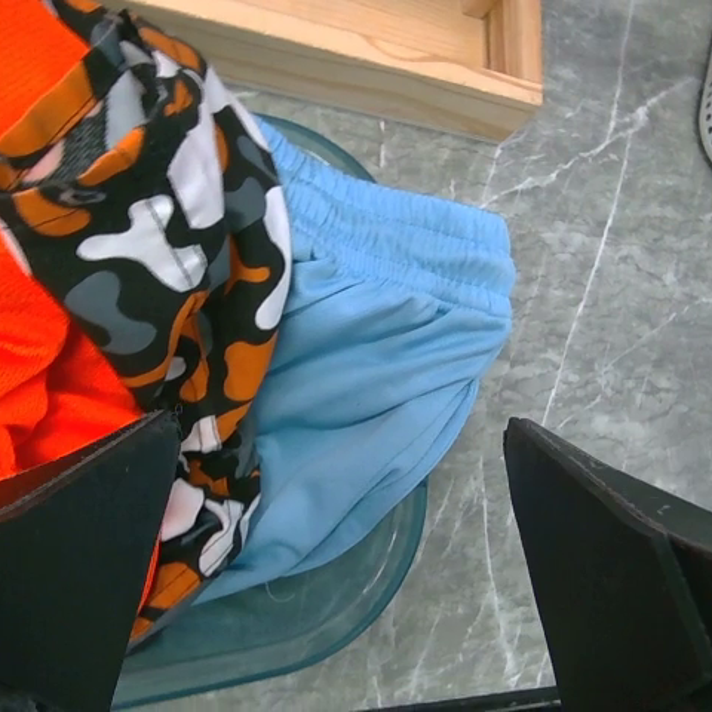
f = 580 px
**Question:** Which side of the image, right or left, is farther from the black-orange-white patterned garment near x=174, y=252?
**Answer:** right

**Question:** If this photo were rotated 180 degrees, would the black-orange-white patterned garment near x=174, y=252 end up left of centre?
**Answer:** no

